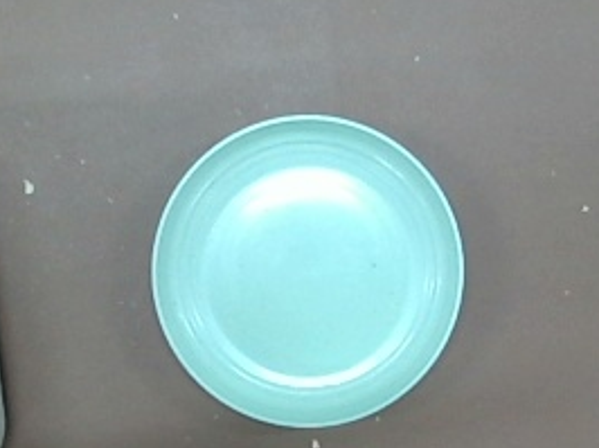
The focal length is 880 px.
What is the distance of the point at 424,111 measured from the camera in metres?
0.582

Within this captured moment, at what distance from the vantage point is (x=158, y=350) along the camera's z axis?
579mm

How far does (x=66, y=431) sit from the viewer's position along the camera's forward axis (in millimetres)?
577

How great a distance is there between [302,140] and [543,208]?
16.6 centimetres

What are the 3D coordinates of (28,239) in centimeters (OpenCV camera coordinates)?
(-17.7, 1.1, 57.7)

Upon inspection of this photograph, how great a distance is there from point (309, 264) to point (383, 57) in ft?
0.462

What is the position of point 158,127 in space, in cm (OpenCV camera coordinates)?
(-9.0, -6.0, 57.8)

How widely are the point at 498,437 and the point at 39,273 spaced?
1.077ft

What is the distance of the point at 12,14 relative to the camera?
57.6cm

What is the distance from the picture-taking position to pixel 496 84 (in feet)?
1.912

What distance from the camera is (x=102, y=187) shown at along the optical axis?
578mm

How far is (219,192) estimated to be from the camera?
566 mm

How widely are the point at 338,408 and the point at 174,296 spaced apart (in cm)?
13.0

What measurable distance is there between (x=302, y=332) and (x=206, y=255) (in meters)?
0.081

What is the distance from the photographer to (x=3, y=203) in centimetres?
57.6

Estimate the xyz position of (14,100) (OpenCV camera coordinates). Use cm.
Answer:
(-18.2, -7.7, 57.6)

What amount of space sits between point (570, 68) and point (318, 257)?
0.670ft

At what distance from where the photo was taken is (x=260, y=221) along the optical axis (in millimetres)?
572
